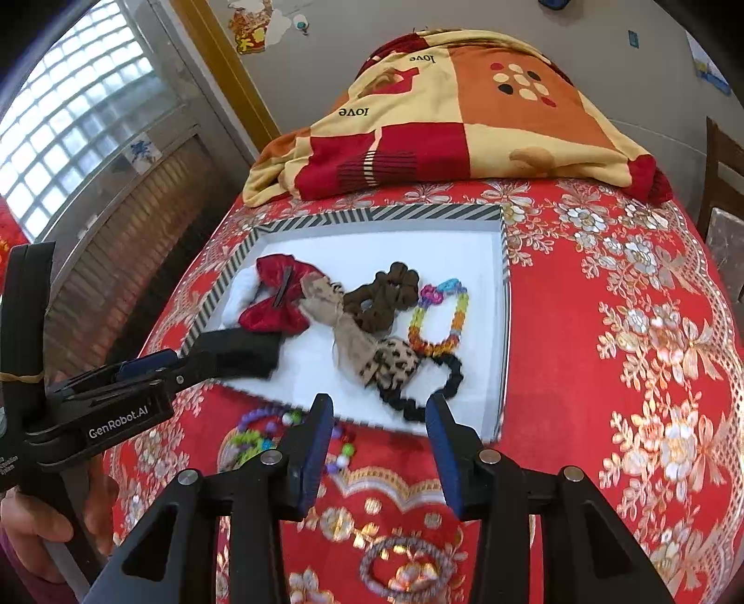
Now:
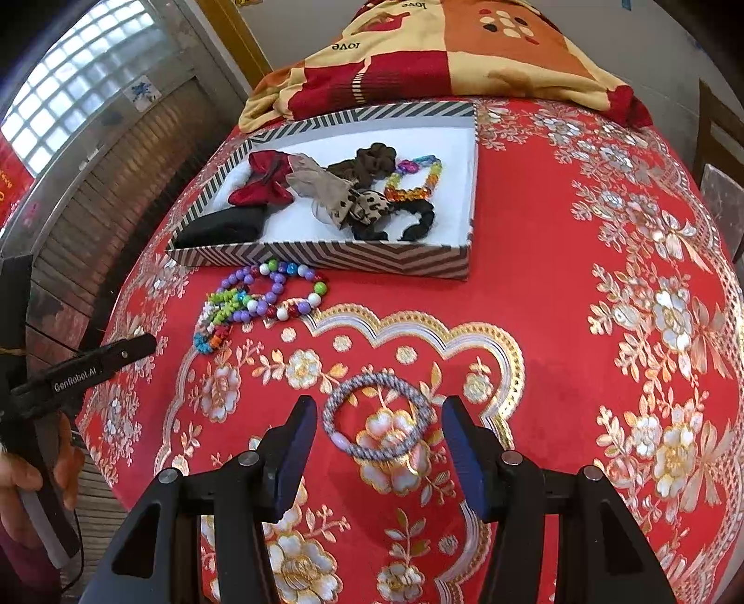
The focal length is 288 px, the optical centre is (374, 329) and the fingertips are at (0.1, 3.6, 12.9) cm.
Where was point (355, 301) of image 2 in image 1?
[383, 465]
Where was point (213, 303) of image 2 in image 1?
[235, 444]
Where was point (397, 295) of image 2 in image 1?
[425, 463]
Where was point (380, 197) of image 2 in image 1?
[406, 350]
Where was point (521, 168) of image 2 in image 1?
[549, 293]
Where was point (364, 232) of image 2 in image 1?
[392, 398]
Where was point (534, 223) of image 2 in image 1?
[561, 372]
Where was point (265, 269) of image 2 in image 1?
[288, 420]
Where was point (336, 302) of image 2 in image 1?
[365, 464]
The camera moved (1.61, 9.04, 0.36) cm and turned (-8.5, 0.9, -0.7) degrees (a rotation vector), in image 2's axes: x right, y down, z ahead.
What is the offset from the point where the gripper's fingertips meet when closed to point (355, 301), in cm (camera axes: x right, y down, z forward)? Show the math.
In image 1: (383, 465)
Lens distortion: too large to triangulate
Estimated depth ≈ 20.4 cm
Right of the camera = (x − centre x) × depth / focal length = (355 − 374) × 20.4 / 288 = -1.3 cm
Down from the camera = (y − centre y) × depth / focal length = (301 − 329) × 20.4 / 288 = -2.0 cm
From the fingertips = (right, down, depth) − fingertips = (-1.3, -2.0, 20.4) − (0.1, 3.6, 12.9) = (-1.4, -5.6, 7.5) cm
Between the fingers? no
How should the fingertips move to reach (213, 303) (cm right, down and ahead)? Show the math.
In image 1: (235, 444)
Lens distortion: too large to triangulate
Estimated depth ≈ 22.4 cm
Right of the camera ≈ -14.2 cm
Down from the camera ≈ -2.3 cm
From the fingertips = (right, down, depth) − fingertips = (-14.2, -2.3, 22.4) − (0.1, 3.6, 12.9) = (-14.3, -5.9, 9.5) cm
Between the fingers? no
